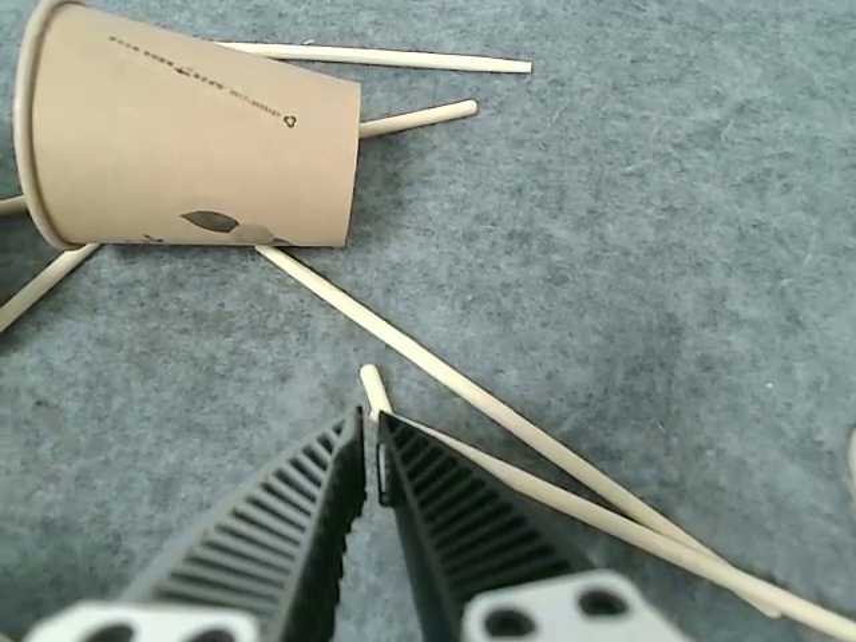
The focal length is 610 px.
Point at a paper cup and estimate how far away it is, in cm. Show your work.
Location: (189, 149)
Edge pixels: (186, 38), (186, 242)
Size in the image = 242 − 38 = 204 px
Physical size ≈ 4.7 cm
Depth = focal length × physical size ÷ size in the image = 610 × 4.7 ÷ 204 = 14.1 cm
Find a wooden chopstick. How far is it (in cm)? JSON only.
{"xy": [448, 377], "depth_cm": 15.7}
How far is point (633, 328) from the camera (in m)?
0.17
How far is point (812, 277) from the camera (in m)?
0.18
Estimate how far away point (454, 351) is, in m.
0.16
